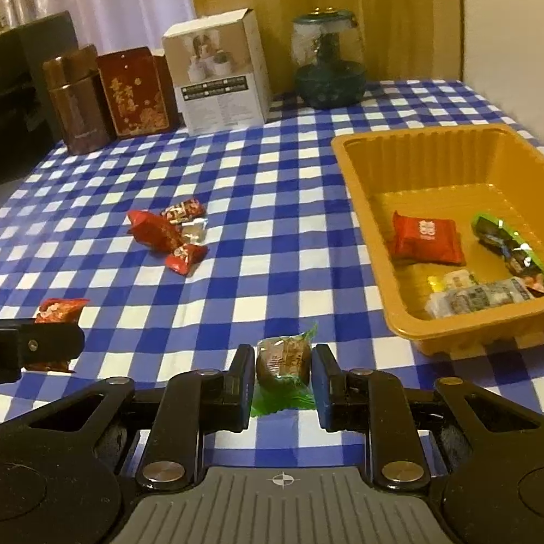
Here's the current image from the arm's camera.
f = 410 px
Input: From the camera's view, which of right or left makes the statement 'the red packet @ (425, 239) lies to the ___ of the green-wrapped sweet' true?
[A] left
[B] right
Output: B
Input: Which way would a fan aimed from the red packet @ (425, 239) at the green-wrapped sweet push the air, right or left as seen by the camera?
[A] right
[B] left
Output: B
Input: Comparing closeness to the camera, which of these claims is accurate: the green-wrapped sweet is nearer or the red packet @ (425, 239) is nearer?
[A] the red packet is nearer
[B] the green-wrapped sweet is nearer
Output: B
